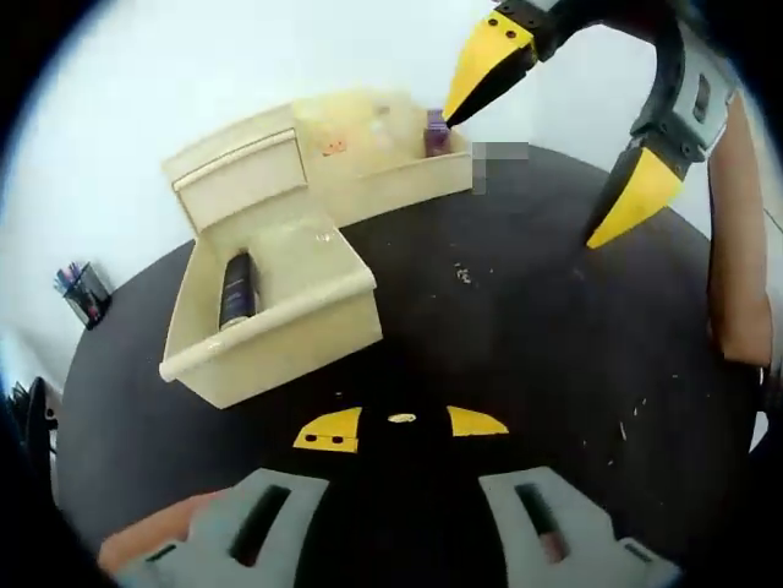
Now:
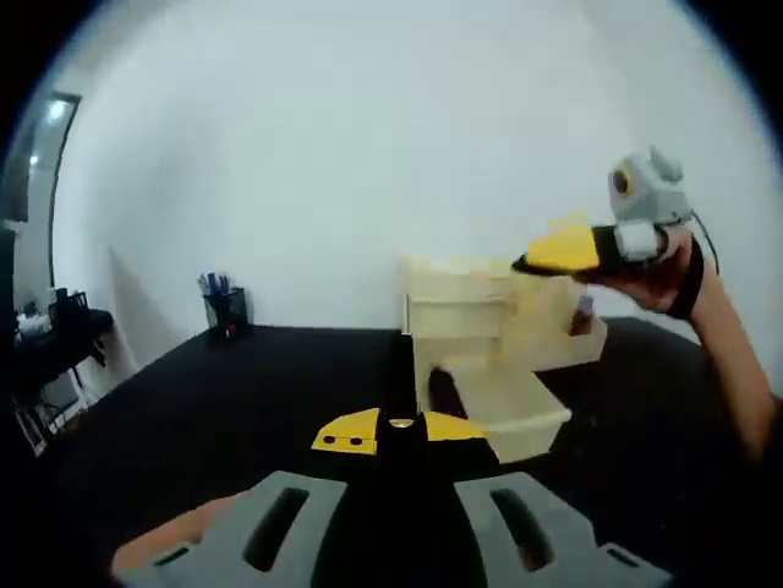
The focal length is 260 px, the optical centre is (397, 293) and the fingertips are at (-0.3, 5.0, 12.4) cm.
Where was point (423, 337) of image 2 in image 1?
[208, 223]
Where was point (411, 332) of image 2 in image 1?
[195, 223]
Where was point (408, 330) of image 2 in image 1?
[193, 222]
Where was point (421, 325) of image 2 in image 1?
[201, 208]
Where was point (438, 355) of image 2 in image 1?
[235, 238]
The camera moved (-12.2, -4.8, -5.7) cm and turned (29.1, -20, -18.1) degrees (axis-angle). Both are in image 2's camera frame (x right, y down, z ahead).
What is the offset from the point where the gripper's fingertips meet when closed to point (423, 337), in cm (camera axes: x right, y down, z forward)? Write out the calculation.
In image 1: (208, 223)
Lens distortion: too large to triangulate
Depth ≈ 32.4 cm
Right of the camera ≈ 3.4 cm
Down from the camera ≈ 5.5 cm
Offset = (right, down, depth) − fingertips = (3.4, 5.5, 32.4) − (-0.3, 5.0, 12.4) = (3.7, 0.5, 20.0) cm
Would the fingertips close on that exact spot? no
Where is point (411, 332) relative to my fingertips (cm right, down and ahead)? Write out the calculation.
In image 1: (195, 223)
Lens distortion: too large to triangulate
Depth ≈ 32.2 cm
Right of the camera = (x − centre x) × depth / focal length = (411 − 397) × 32.2 / 260 = 1.7 cm
Down from the camera = (y − centre y) × depth / focal length = (332 − 293) × 32.2 / 260 = 4.8 cm
Offset = (right, down, depth) − fingertips = (1.7, 4.8, 32.2) − (-0.3, 5.0, 12.4) = (2.0, -0.2, 19.8) cm
Would the fingertips close on that exact spot? no
